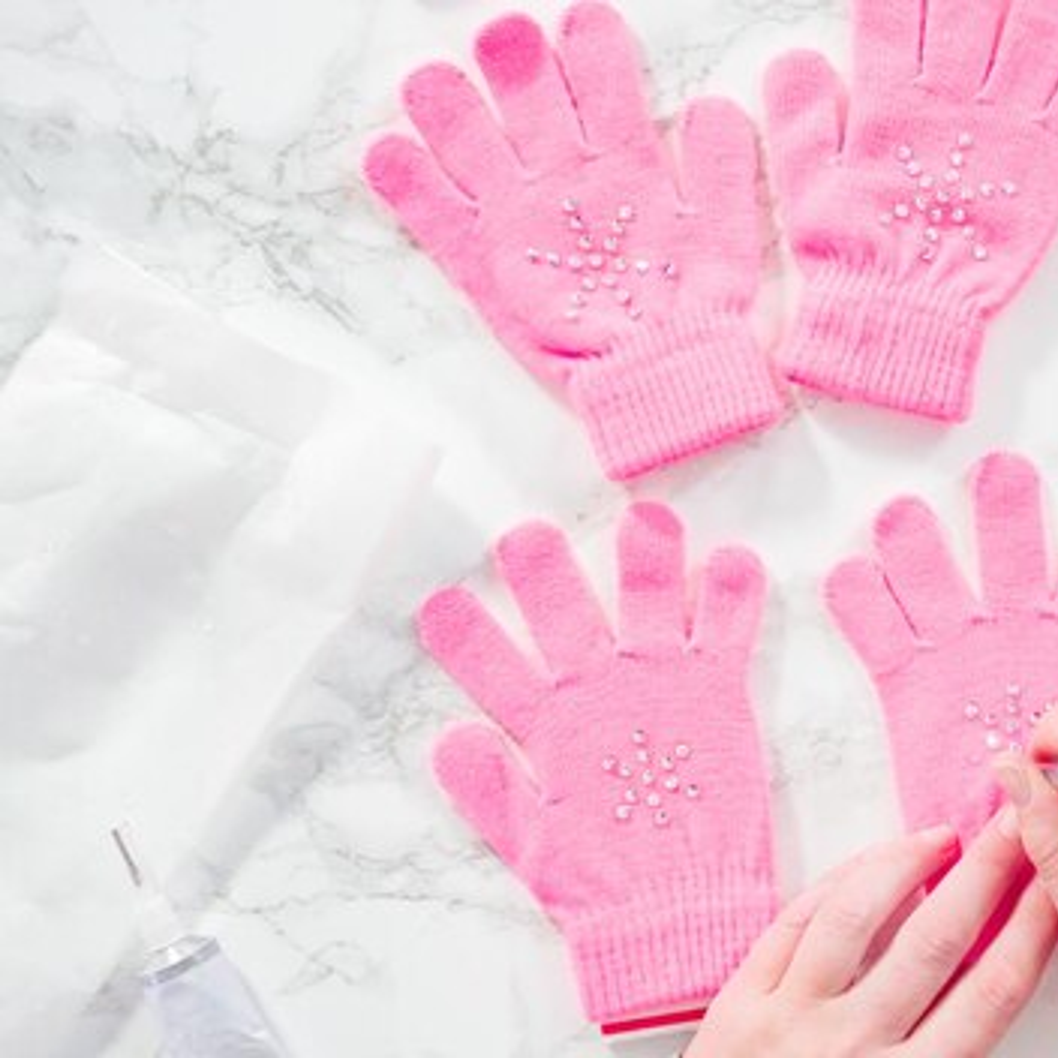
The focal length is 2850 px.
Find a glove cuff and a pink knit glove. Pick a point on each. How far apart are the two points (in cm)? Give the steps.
Glove cuff: at (674, 392), depth ≈ 96.5 cm
Pink knit glove: at (617, 761), depth ≈ 97.9 cm
Gap across the image ≈ 12.8 cm
Depth gap = 97.9 − 96.5 = 1.4 cm
Total distance = √(gap across the image² + depth gap²) = √(12.8² + 1.4²) = 12.9 cm
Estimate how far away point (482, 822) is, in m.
0.973
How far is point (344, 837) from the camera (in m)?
0.981
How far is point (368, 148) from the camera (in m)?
0.970
